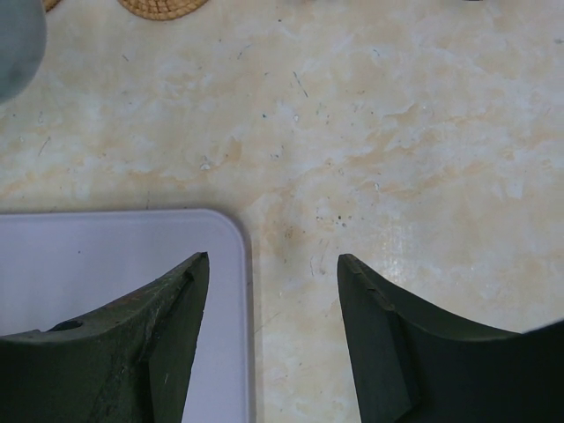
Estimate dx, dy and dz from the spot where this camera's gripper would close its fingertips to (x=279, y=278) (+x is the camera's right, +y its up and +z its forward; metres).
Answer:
(0.002, -0.030, 0.125)

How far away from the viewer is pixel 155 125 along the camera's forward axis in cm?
28.9

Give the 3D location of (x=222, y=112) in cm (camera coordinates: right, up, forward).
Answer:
(-4.9, 8.4, 28.4)

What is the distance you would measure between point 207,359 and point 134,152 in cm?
18.0

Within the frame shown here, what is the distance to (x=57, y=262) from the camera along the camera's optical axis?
11.32 inches

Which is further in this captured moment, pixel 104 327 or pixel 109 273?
pixel 109 273

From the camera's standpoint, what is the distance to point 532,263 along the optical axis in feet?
0.850

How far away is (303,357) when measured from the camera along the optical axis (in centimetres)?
27.0

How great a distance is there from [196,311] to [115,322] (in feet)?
0.177

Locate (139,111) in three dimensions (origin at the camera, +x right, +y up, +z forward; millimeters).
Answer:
(-120, 87, 290)

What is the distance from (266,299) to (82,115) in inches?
8.74

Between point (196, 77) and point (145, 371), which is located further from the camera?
point (196, 77)

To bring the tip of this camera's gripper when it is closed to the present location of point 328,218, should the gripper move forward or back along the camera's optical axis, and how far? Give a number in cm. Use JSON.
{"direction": "forward", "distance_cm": 12.4}

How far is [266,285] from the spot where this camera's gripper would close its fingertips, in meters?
0.131

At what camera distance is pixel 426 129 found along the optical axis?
0.887ft

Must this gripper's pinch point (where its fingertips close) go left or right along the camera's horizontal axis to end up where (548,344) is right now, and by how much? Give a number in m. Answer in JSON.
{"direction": "right", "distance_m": 0.035}

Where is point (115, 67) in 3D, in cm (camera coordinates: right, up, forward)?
(-14.3, 12.6, 29.4)

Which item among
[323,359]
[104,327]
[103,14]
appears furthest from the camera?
[103,14]

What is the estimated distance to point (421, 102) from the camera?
272 millimetres

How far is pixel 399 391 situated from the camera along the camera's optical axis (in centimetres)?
7.8

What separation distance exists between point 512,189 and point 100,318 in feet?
0.949

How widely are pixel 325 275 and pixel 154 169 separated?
0.541 feet

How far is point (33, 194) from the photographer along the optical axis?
295 mm

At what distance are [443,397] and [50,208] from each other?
0.327 metres

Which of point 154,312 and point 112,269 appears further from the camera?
point 112,269

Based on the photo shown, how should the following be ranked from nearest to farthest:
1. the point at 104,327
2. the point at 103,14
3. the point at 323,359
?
the point at 104,327 < the point at 323,359 < the point at 103,14

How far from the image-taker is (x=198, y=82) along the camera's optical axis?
28.7cm
